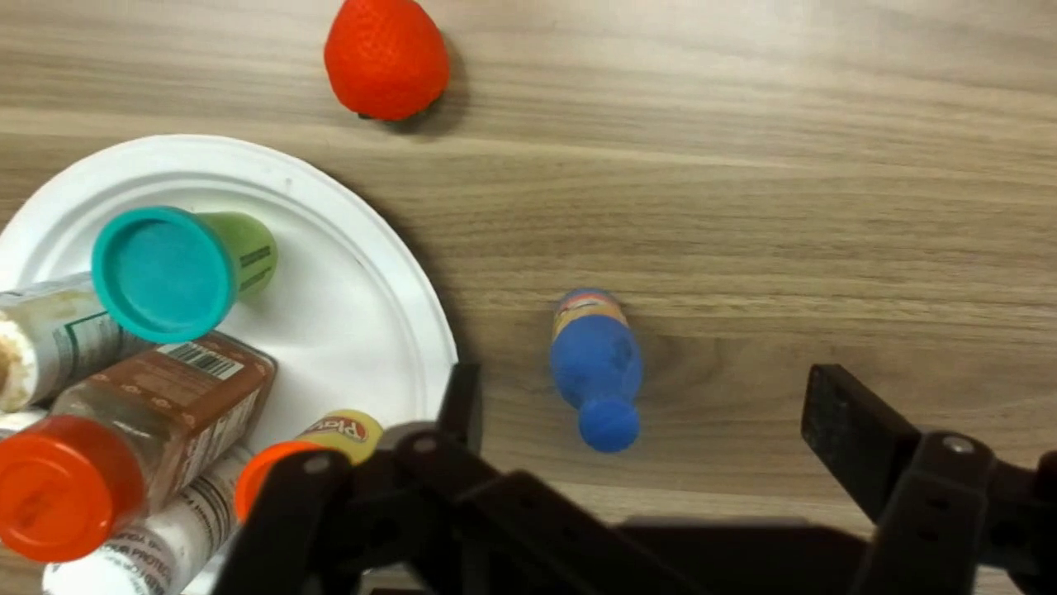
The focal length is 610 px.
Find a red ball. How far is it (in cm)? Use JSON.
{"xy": [386, 61], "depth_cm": 21.3}
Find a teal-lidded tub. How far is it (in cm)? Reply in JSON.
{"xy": [165, 273], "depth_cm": 22.7}
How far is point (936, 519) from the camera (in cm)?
8.8
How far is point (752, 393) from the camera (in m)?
0.28
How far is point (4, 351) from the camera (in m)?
0.21
